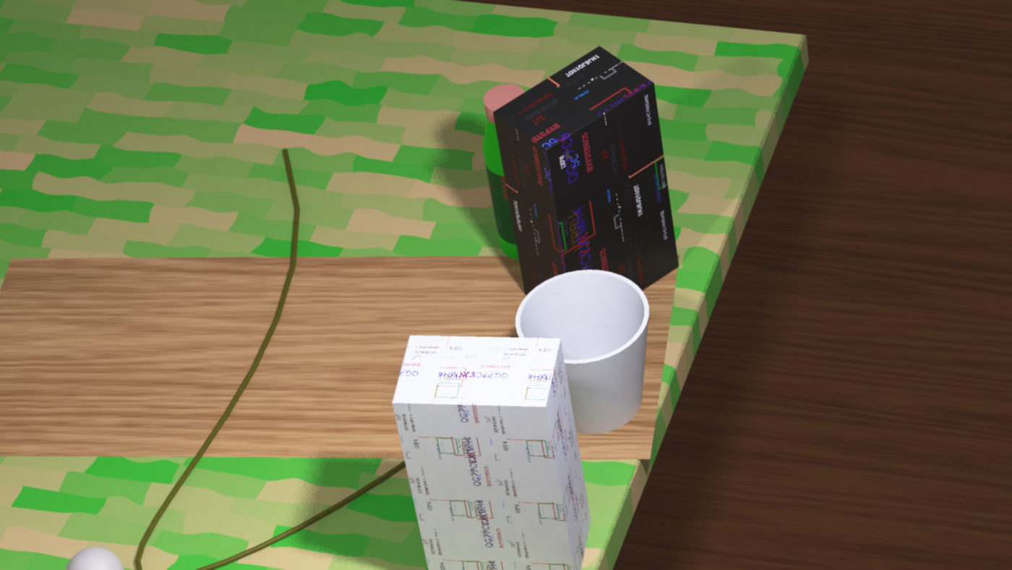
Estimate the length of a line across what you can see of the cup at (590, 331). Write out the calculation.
Actual size ≈ 10.7 cm
Edge pixels: (557, 276), (638, 409)
Apparent size = √((638 − 557)² + (409 − 276)²) = 156 px
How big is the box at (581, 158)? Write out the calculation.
Actual size ≈ 14.7 cm
Edge pixels: (569, 64), (597, 270)
Apparent size = √((597 − 569)² + (270 − 64)²) = 208 px
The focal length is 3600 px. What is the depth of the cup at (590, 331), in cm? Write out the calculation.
Depth = focal length × actual size ÷ apparent size = 3600 × 10.7 ÷ 156 = 246.9 cm
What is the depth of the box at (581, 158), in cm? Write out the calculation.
Depth = focal length × actual size ÷ apparent size = 3600 × 14.7 ÷ 208 = 254.4 cm
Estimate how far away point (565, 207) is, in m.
2.464
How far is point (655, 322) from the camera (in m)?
2.537
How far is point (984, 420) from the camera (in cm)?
329.3
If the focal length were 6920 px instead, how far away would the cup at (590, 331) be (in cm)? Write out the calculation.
Depth = focal length × actual size ÷ apparent size = 6920 × 10.7 ÷ 156 = 474.6 cm
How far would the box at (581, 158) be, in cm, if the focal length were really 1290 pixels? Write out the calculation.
Depth = focal length × actual size ÷ apparent size = 1290 × 14.7 ÷ 208 = 91.2 cm
